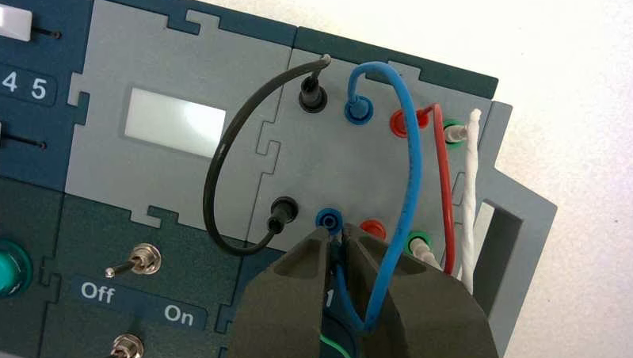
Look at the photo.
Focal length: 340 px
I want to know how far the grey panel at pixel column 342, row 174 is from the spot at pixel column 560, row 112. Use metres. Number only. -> 0.186
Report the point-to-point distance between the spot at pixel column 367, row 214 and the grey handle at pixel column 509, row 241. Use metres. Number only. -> 0.074
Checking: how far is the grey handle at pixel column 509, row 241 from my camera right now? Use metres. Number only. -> 0.171
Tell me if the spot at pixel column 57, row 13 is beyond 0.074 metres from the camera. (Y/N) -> Y.
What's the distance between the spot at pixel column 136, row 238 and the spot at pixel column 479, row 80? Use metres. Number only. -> 0.188
